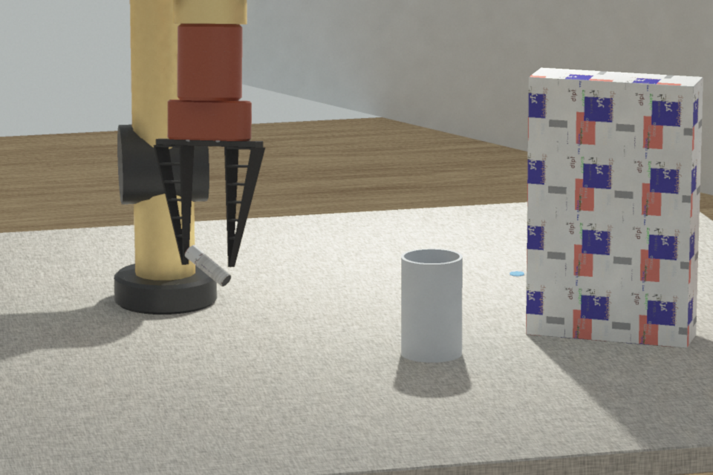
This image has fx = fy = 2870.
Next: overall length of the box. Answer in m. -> 0.3
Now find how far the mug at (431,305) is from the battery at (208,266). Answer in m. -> 0.4
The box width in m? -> 0.2
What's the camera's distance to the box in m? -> 3.1
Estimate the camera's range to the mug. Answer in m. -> 3.1
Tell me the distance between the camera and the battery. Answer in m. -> 2.8
